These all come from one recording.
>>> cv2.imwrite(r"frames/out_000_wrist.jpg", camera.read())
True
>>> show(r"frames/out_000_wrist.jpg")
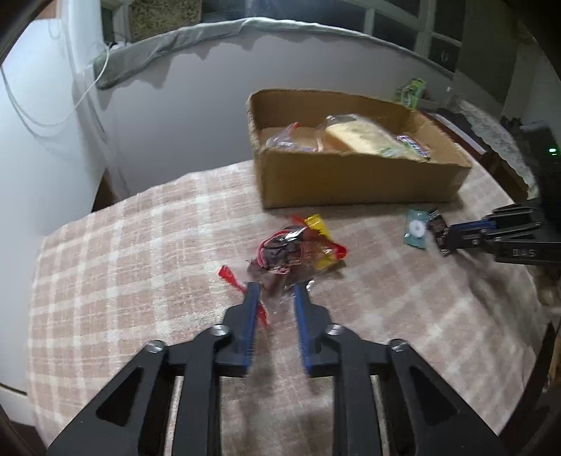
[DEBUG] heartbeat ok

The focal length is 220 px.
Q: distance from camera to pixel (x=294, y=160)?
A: 5.9 inches
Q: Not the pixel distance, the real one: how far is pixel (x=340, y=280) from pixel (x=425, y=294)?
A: 3.1 inches
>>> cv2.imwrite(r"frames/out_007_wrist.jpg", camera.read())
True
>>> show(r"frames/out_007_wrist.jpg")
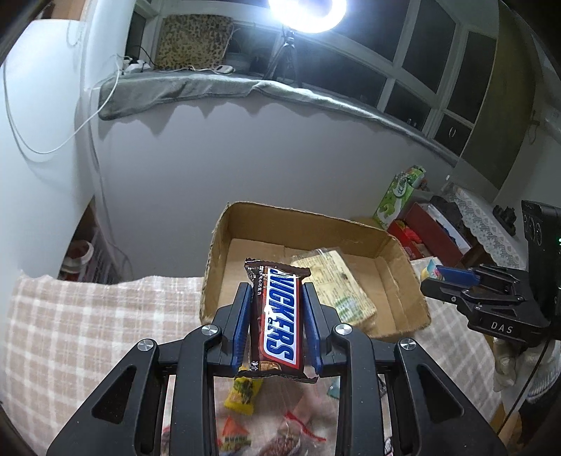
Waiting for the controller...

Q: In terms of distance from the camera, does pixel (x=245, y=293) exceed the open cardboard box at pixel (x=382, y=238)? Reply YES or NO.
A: NO
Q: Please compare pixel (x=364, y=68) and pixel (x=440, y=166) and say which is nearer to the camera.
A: Pixel (x=440, y=166)
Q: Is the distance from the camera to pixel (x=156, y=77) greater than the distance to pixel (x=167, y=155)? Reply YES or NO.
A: NO
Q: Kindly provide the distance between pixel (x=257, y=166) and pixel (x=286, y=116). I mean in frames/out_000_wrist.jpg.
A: 6.3 inches
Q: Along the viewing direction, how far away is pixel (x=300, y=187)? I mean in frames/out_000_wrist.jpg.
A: 6.9 inches
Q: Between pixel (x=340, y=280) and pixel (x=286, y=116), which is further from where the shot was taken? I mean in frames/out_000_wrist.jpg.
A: Pixel (x=286, y=116)
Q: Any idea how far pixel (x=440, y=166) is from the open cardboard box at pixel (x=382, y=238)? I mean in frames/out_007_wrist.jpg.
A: 36.0 inches
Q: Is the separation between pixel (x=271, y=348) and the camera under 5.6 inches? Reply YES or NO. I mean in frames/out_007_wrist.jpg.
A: YES
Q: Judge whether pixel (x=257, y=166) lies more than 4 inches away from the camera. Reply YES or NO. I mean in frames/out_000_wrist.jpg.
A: YES
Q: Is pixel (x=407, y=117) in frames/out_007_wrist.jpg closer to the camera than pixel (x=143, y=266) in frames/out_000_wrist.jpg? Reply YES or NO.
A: NO
